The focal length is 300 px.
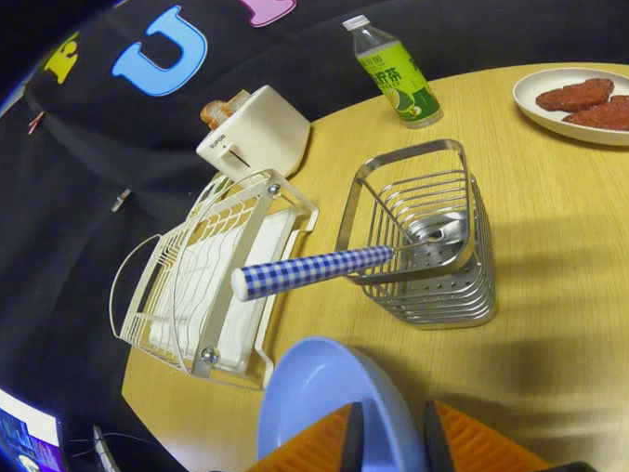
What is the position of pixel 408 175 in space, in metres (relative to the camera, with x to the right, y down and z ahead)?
(0.102, -0.082, 0.331)

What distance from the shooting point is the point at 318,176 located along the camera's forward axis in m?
0.46

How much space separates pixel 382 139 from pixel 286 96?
378mm

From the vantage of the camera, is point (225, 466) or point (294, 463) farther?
point (225, 466)

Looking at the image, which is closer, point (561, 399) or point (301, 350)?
point (561, 399)

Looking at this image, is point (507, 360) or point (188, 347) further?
point (188, 347)

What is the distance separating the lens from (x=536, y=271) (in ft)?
0.56

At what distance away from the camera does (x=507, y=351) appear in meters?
0.15

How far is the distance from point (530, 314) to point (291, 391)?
20.0 cm

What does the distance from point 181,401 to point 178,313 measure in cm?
18.1

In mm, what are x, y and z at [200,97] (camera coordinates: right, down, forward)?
(-332, -435, 698)

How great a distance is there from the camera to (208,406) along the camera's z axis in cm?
31.8

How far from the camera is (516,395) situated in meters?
0.13

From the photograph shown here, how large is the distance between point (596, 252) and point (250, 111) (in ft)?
1.59

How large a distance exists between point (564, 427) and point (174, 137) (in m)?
1.07

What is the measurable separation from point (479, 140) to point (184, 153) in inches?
34.66

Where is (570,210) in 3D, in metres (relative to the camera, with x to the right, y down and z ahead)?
(0.196, -0.034, 0.178)

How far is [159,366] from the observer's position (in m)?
0.48

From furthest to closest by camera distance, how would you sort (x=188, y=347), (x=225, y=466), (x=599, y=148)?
1. (x=188, y=347)
2. (x=225, y=466)
3. (x=599, y=148)

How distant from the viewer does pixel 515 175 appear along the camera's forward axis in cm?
23.5

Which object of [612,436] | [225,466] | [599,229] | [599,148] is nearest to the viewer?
[612,436]

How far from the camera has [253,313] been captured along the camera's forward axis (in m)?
0.32

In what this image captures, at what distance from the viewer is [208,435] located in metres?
0.29
